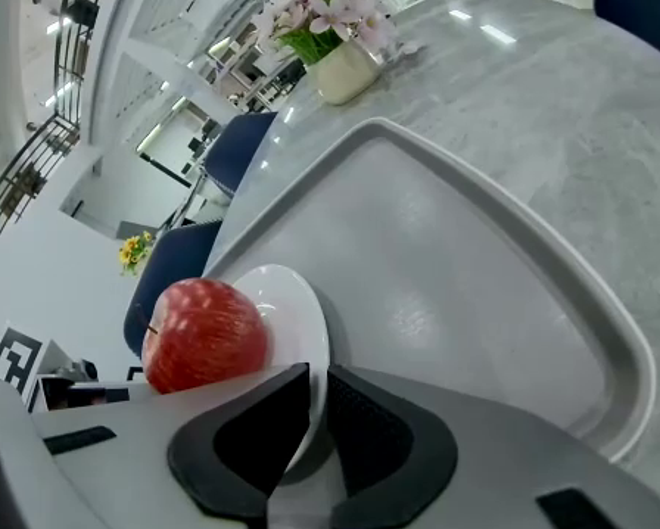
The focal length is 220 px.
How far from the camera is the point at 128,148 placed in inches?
142.43

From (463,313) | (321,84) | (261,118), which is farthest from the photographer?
(261,118)

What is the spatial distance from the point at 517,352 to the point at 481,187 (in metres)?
0.078

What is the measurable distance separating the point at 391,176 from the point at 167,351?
190mm

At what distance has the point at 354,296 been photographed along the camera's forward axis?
0.458ft

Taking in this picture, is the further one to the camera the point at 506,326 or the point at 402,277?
the point at 402,277

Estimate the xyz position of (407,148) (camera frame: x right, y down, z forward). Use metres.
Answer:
(0.058, -0.086, 0.150)

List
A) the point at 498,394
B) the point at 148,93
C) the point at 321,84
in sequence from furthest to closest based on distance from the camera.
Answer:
the point at 148,93 → the point at 321,84 → the point at 498,394

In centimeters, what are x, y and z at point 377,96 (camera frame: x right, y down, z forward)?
(6.7, -22.8, 25.6)

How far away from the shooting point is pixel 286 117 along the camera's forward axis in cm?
48.6

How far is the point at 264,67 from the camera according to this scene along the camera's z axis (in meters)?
1.773

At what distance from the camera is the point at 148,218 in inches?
156.29

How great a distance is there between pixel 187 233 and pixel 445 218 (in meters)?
0.531

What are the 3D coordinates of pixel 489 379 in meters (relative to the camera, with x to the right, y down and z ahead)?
(0.068, 0.049, 0.078)

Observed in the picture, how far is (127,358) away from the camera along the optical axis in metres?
1.641

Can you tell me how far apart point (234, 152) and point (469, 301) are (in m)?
0.678

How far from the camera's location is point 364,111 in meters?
0.260

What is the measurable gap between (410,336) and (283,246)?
143 mm

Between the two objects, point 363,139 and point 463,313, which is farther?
point 363,139

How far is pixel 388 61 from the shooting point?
26.4 cm

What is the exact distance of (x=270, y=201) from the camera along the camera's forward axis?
311mm

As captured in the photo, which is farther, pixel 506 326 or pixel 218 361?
pixel 218 361

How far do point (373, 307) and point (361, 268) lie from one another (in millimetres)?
28
